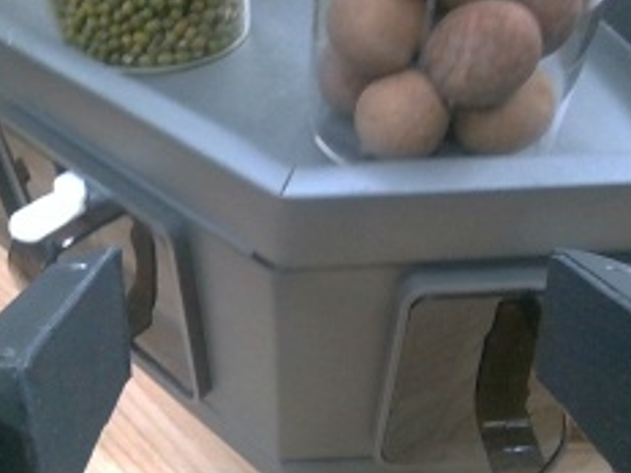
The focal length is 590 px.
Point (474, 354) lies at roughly 148 mm from the camera.
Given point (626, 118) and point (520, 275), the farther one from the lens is point (626, 118).
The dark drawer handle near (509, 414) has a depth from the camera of 157 mm.
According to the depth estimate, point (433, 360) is 145 mm from the camera.
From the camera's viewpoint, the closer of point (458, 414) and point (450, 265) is point (450, 265).
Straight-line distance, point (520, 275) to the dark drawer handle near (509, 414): 48 mm.
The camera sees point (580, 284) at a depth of 88 mm.
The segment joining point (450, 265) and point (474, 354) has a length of 32 mm.
